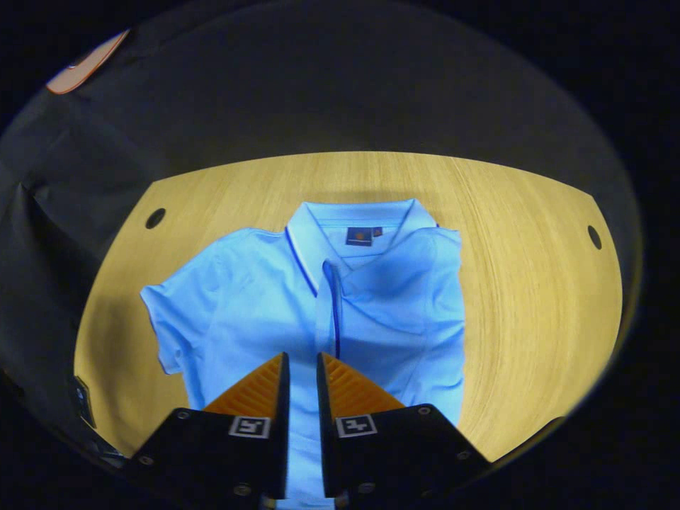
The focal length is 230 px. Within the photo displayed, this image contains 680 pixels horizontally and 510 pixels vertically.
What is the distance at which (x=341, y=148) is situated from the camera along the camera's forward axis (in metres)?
0.36

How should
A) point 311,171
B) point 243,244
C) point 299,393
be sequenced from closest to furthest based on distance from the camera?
point 299,393 < point 243,244 < point 311,171

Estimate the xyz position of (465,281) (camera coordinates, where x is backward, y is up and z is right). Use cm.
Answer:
(-21.1, -3.0, 13.4)

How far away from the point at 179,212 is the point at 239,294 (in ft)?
0.79

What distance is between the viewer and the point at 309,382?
17.1cm

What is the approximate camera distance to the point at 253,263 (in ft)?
0.79

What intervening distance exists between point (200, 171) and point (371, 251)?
0.41 meters

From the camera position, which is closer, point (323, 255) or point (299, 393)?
point (299, 393)

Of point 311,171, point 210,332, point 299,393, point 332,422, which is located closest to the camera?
point 332,422

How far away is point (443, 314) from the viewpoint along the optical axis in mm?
189

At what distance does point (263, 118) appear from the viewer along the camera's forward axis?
288mm

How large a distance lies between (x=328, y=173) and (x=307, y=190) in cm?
4.8

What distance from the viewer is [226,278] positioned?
234mm

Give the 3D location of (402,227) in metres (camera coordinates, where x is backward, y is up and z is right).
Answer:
(-0.236, 0.033, 0.068)

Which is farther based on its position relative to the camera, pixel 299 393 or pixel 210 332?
pixel 210 332

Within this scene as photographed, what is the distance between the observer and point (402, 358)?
0.17 m

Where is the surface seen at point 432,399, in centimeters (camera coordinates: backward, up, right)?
(-14.5, -13.7, 8.8)

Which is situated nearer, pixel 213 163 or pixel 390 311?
pixel 390 311

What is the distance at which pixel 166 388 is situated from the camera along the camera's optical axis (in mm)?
160

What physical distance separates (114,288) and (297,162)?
420 mm

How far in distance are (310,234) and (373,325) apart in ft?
0.42

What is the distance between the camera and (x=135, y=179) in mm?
344

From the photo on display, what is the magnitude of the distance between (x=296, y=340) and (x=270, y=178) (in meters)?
0.28
